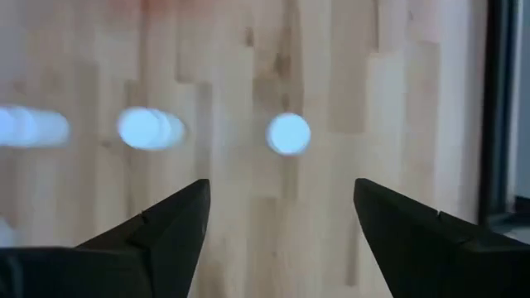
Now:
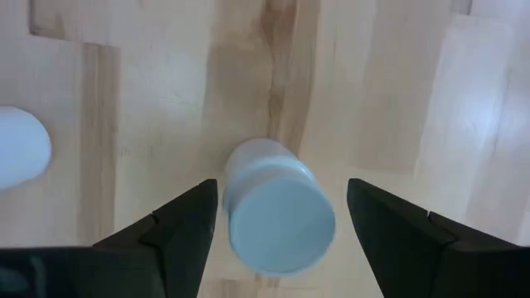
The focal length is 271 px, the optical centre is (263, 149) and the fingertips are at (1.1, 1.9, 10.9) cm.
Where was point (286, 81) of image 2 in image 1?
[289, 92]
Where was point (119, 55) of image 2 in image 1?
[212, 88]
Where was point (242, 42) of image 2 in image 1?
[267, 75]
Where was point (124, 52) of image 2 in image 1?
[214, 86]
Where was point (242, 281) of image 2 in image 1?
[277, 198]
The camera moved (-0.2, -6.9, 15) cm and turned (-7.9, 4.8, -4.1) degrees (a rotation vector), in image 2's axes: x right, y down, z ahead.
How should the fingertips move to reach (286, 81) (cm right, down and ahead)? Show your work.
In image 1: (289, 92)
Lens distortion: small
Without the rotation = (289, 92) rotated by (7.9, -4.8, 4.1) degrees = (272, 53)
Parallax in y = 53 - 81 = -28 px
Pixels from centre = 53 - 149 = -96 px
Depth = (focal length × move down - pixels from centre × move ahead) / parallax = (271 × (-6.9) - (-96) × 15) / (-28) = (-1869.9 - (-1440)) / (-28) = -429.9 / (-28) = 15.4 cm
Right of the camera = (x - centre x) × depth / focal length = (286 - 263) × 15.4 / 271 = 1.3 cm
Down from the camera = (y - centre y) × depth / focal length = (81 - 149) × 15.4 / 271 = -3.9 cm
Offset = (right, down, depth) - fingertips = (1.3, -3.9, 15.4) - (1.1, 1.9, 10.9) = (0.2, -5.8, 4.5) cm
If I closed now, would that point be between the fingertips? no
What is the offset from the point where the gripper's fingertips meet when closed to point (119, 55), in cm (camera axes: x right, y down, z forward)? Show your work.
In image 1: (212, 88)
Lens distortion: small
Without the rotation = (212, 88) rotated by (7.9, -4.8, 4.1) degrees = (191, 41)
Parallax in x = 191 - 119 = 72 px
Pixels from centre = 191 - 263 = -72 px
Depth = (focal length × move right - pixels from centre × move ahead) / parallax = (271 × (-0.2) - (-72) × 15) / 72 = (-54.2 - (-1080)) / 72 = 1025.8 / 72 = 14.2 cm
Right of the camera = (x - centre x) × depth / focal length = (119 - 263) × 14.2 / 271 = -7.5 cm
Down from the camera = (y - centre y) × depth / focal length = (55 - 149) × 14.2 / 271 = -4.9 cm
Offset = (right, down, depth) - fingertips = (-7.5, -4.9, 14.2) - (1.1, 1.9, 10.9) = (-8.6, -6.8, 3.3) cm
If I closed now, would that point be between the fingertips? no
